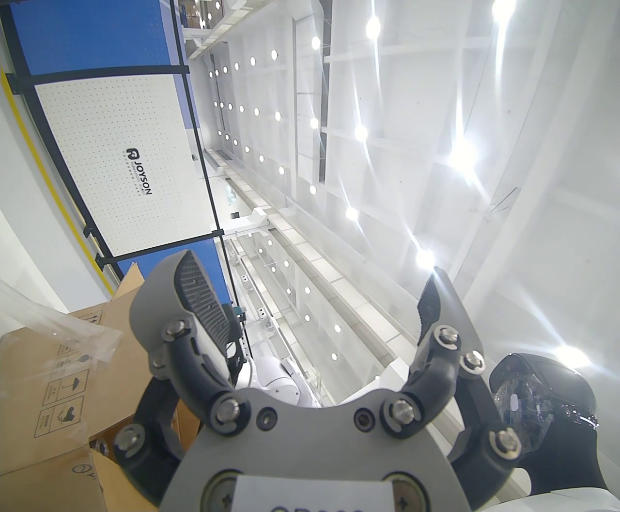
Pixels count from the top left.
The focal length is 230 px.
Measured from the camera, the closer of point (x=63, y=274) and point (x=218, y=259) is point (x=63, y=274).
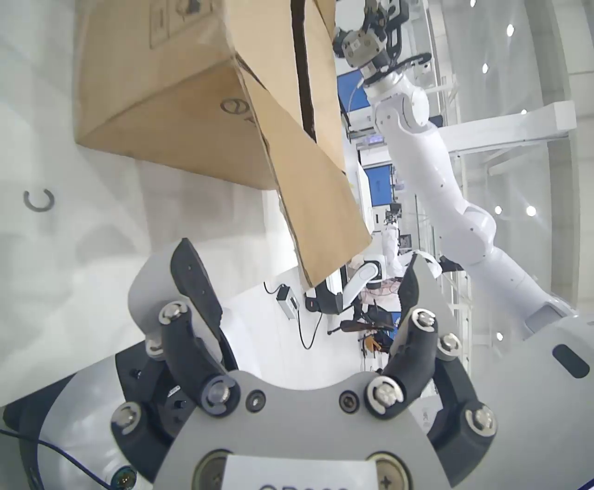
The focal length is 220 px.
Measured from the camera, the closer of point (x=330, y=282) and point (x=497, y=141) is point (x=330, y=282).
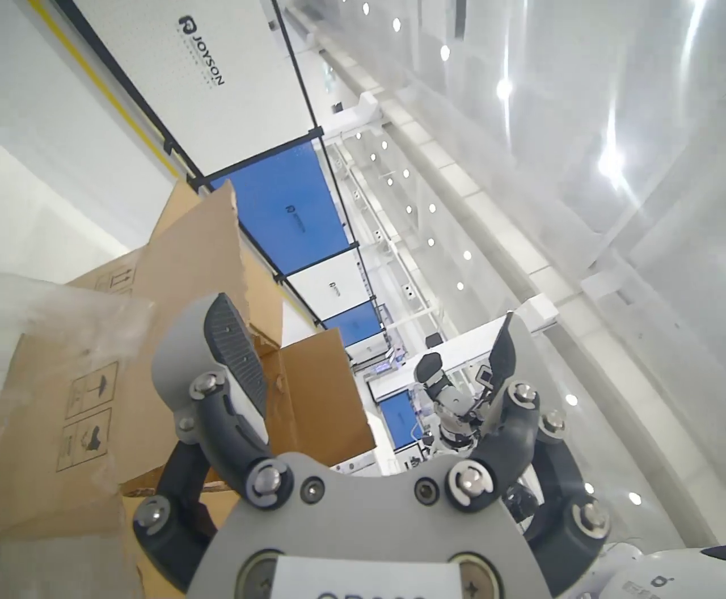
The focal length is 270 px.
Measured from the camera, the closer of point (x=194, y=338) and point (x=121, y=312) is point (x=194, y=338).
